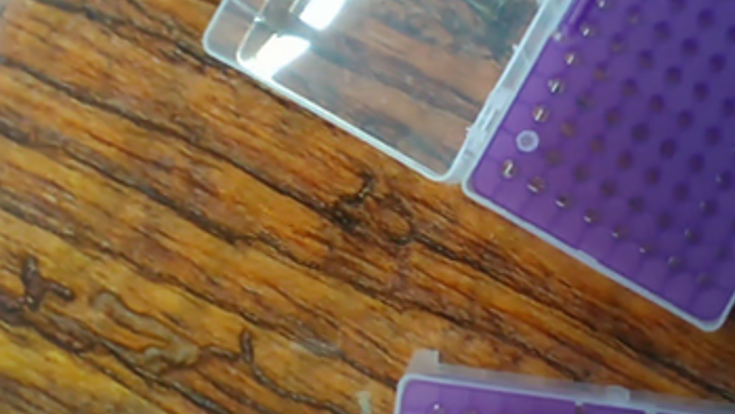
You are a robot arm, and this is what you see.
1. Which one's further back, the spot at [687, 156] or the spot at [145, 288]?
the spot at [145, 288]
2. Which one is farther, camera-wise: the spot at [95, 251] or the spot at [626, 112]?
the spot at [95, 251]
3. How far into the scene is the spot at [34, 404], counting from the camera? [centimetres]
about 31.8 centimeters
